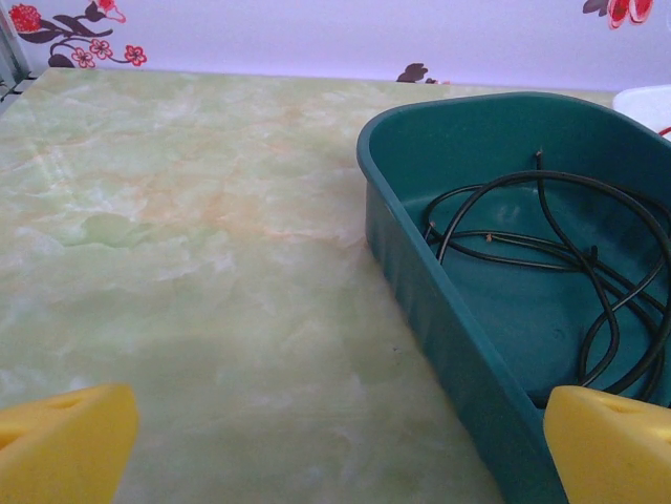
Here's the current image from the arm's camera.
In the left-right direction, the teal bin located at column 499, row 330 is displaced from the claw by 7.8 centimeters right.
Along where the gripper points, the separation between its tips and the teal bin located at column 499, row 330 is 9.0 centimeters.
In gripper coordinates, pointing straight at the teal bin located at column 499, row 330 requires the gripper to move down.
